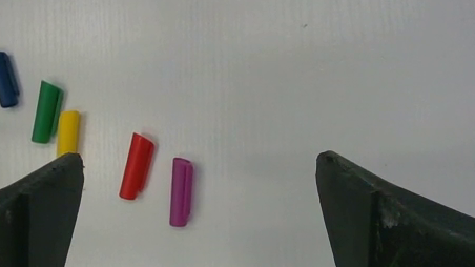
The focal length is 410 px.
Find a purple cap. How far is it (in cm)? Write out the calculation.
Location: (184, 169)
Edge pixels: (179, 226), (183, 159)
Apparent size = sqrt((183 - 179)^2 + (226 - 159)^2) = 67 px
Physical size: about 4.1 cm
Depth = focal length * physical size / apparent size = 410 * 4.1 / 67 = 25.1 cm
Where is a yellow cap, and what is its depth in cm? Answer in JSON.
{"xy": [69, 119], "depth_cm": 27.0}
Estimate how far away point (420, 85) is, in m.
0.240
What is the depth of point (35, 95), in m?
0.285
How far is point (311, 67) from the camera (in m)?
0.252
